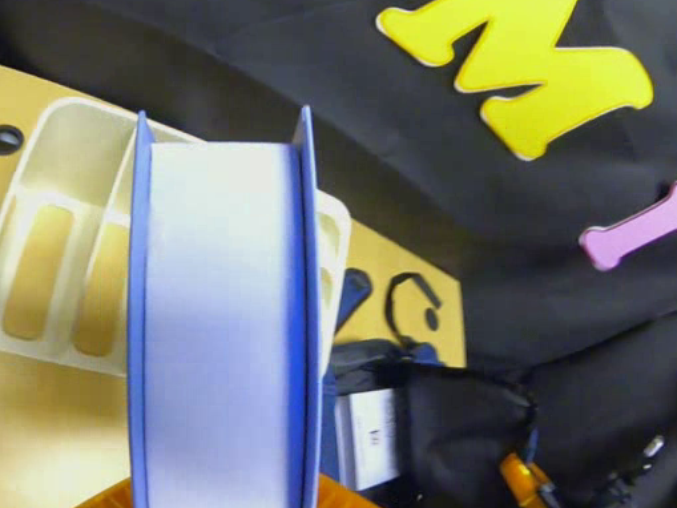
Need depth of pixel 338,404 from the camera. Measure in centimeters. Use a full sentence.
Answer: Looking through the camera, pixel 338,404 is about 57.1 centimeters away.
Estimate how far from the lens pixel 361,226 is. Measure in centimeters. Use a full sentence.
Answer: Pixel 361,226 sits 79.6 centimeters from the camera.
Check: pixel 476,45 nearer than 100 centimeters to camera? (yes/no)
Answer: Yes
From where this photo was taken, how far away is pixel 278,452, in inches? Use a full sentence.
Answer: The z-distance from the camera to pixel 278,452 is 3.3 inches.
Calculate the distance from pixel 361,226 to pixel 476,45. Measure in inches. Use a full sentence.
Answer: Going straight from pixel 361,226 to pixel 476,45 covers 17.6 inches.
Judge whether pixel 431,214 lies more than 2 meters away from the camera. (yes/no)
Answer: No
